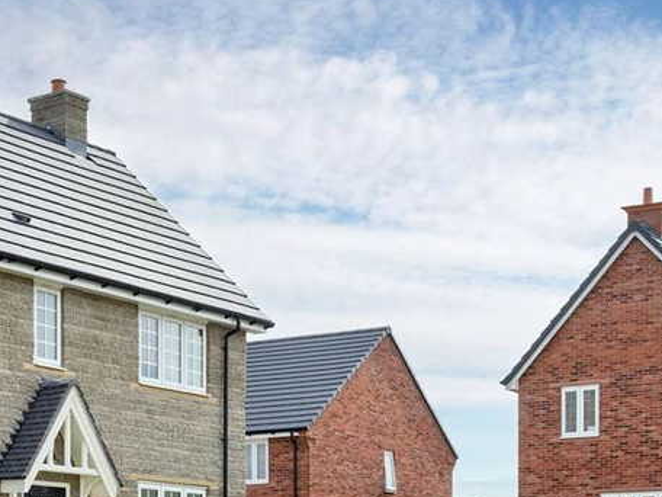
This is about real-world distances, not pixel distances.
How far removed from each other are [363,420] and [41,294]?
1972 cm

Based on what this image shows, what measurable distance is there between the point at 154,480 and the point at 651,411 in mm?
17634

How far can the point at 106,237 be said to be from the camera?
31111mm

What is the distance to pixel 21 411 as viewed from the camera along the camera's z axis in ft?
90.5

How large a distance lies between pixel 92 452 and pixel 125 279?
3.48 metres

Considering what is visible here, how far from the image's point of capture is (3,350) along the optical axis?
27278 mm

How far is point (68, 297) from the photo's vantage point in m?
29.0

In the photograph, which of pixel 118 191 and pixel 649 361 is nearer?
pixel 118 191

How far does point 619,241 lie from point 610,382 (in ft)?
13.0

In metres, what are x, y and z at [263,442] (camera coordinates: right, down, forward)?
(-1.93, 5.54, 44.34)

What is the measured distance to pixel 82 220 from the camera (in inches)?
1218

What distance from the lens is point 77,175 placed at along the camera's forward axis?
3331 cm

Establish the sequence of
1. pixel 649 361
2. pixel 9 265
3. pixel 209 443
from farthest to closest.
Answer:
1. pixel 649 361
2. pixel 209 443
3. pixel 9 265

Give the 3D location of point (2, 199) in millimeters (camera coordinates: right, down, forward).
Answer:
(-6162, -916, 28886)

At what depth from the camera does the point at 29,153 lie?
32388mm

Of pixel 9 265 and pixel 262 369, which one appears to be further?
pixel 262 369

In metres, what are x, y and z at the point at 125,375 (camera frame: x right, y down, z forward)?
(-4.01, 2.48, 30.17)

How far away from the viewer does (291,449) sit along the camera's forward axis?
43.9 metres

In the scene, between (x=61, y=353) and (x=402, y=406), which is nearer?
(x=61, y=353)

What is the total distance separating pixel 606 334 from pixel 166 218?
15.2 metres

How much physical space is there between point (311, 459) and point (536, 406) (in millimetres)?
6867

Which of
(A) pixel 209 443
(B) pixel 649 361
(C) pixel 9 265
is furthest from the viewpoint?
(B) pixel 649 361

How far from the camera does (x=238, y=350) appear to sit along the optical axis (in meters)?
33.7
